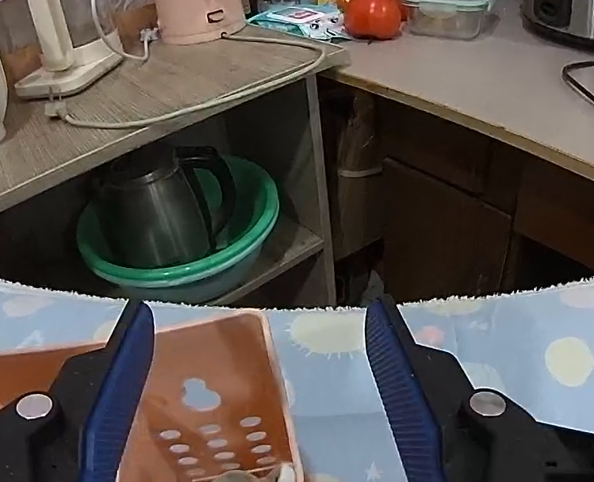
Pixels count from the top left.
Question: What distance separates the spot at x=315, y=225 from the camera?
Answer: 87.2 centimetres.

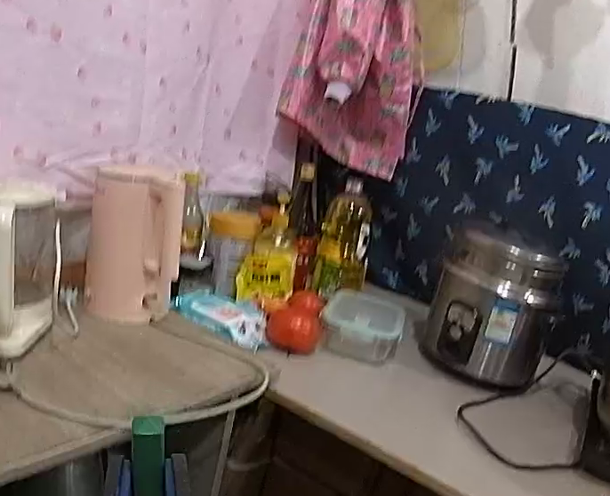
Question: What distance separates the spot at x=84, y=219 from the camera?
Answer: 90.1 centimetres.

